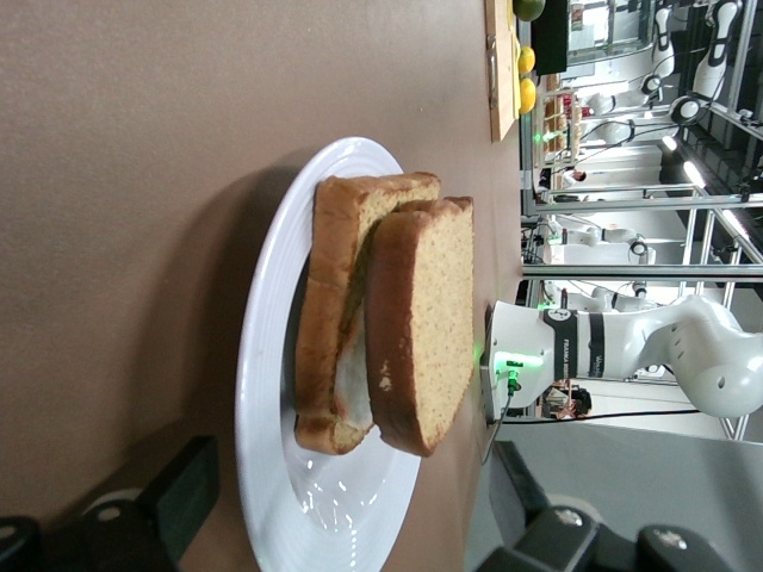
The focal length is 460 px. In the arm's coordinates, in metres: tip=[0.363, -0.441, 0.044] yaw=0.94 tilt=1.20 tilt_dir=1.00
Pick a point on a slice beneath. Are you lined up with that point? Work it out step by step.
Slice beneath: at (336, 310)
Where the gripper would land if lowered vertically: (233, 447)
Gap right in the image ≈ 0.020 m
Gap up in the image ≈ 0.054 m
Image right, in the arm's axes = (cos(yaw), sin(yaw)) = (cos(0.94), sin(0.94)) = (0.590, 0.808)
Image up, in the arm's axes = (-sin(yaw), cos(yaw)) = (-0.808, 0.590)
Move = gap right × image right + gap up × image up = 0.020 × (0.590, 0.808) + 0.054 × (-0.808, 0.590) = (-0.032, 0.048) m
Goal = tip + move = (0.363, -0.441) + (-0.032, 0.048) = (0.331, -0.393) m
Distance to move = √((-0.032)² + 0.048²) = 0.058 m
Lined up (within 0.02 m)? 0.058 ≥ 0.02, so no
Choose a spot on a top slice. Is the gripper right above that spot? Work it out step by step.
Top slice: at (420, 319)
Where the gripper would land if lowered vertically: (233, 447)
Gap right in the image ≈ 0.026 m
Gap up in the image ≈ 0.050 m
Image right, in the arm's axes = (cos(yaw), sin(yaw)) = (cos(0.94), sin(0.94)) = (0.590, 0.808)
Image up, in the arm's axes = (-sin(yaw), cos(yaw)) = (-0.808, 0.590)
Move = gap right × image right + gap up × image up = 0.026 × (0.590, 0.808) + 0.050 × (-0.808, 0.590) = (-0.025, 0.051) m
Goal = tip + move = (0.363, -0.441) + (-0.025, 0.051) = (0.338, -0.390) m
Distance to move = √((-0.025)² + 0.051²) = 0.057 m
Lined up (within 0.02 m)? 0.057 ≥ 0.02, so no
